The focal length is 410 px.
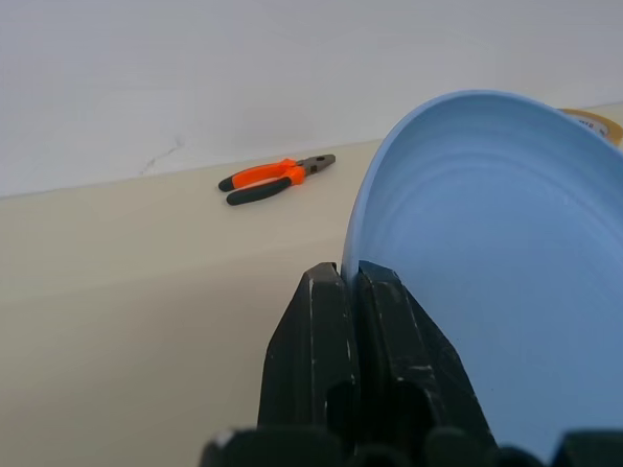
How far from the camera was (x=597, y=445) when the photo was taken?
0.050 m

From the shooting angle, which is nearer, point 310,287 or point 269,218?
point 310,287

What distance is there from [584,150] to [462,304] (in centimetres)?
10.1

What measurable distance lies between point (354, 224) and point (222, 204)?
38.4 centimetres

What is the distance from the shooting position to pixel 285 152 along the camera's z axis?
560 millimetres

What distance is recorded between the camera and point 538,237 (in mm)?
165

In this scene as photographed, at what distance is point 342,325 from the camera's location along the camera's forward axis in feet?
0.230

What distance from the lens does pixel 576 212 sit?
178mm

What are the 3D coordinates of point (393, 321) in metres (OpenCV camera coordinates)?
(0.014, 0.015, 0.071)

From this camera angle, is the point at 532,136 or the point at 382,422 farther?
the point at 532,136

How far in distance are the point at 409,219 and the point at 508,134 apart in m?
0.068

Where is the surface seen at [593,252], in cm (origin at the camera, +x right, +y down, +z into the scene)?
(11.9, 0.8, 17.3)

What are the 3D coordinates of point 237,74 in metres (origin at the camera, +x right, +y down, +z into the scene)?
(-0.087, -0.187, 0.486)

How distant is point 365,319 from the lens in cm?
7.5

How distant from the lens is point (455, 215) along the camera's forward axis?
14.9 cm

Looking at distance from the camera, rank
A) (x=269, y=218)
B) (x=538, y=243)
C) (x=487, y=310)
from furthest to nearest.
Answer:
(x=269, y=218), (x=538, y=243), (x=487, y=310)

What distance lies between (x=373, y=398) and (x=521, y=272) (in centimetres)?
11.2

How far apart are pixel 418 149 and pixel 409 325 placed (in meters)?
0.089

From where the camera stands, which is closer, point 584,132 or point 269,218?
point 584,132

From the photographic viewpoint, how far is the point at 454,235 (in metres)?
0.145

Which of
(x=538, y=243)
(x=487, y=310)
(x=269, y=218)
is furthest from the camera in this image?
(x=269, y=218)

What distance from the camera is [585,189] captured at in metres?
0.179

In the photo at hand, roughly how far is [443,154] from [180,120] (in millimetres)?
416
